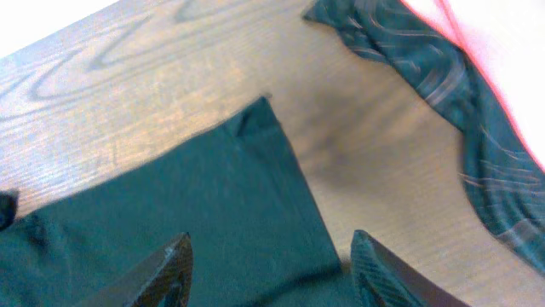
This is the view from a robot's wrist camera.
> How much distance separates the camera from the spot at pixel (541, 223)?
a) 71 mm
b) 118 mm
c) 195 mm
d) 43 mm
c
> Give me the range from the camera to the spot at pixel (318, 237).
a) 242 mm
b) 482 mm
a
> How do the spot at pixel (389, 263) and the spot at pixel (271, 96) compare, which is closer to the camera?
a) the spot at pixel (271, 96)
b) the spot at pixel (389, 263)
b
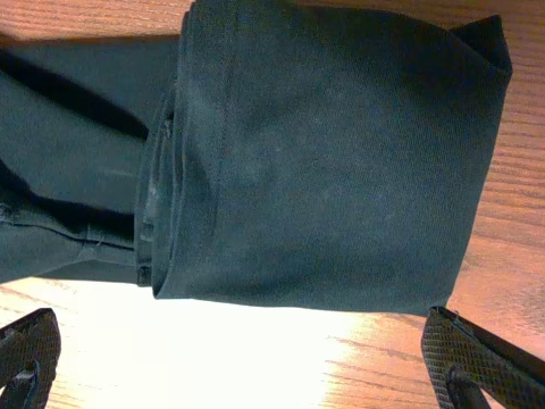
> How much distance separates the camera from the spot at pixel (495, 222)?
a) 154 mm
b) 223 mm
c) 321 mm
b
> Give me the range from the camera to the spot at pixel (479, 345).
a) 23 mm
b) 43 mm
c) 79 mm
c
> How do the spot at pixel (69, 74) and the spot at pixel (220, 307) compare, which is closer to the camera?
a) the spot at pixel (220, 307)
b) the spot at pixel (69, 74)
b
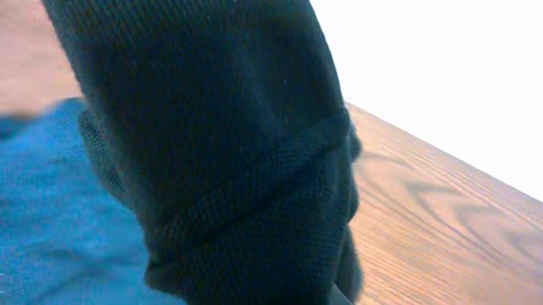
> How much distance separates the camera from the spot at pixel (209, 188)?
a) 115 mm
b) 35 mm
c) 19 mm
d) 64 mm
d
> Give me the range from the camera to the spot at pixel (374, 162).
a) 443 mm
b) 289 mm
a
> How do the spot at pixel (372, 142) and the spot at pixel (215, 135) compare, which is closer to the camera?
a) the spot at pixel (215, 135)
b) the spot at pixel (372, 142)
a
